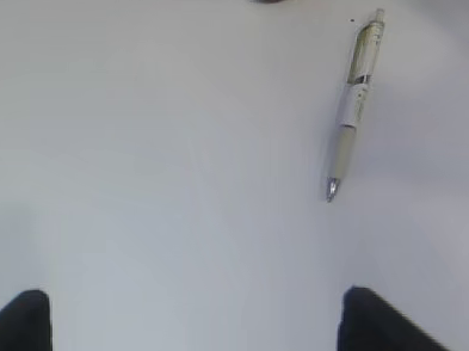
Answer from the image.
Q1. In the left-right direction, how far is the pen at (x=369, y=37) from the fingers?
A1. Right by 12.9 cm

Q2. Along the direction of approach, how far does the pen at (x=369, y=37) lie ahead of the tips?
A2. 32.9 cm

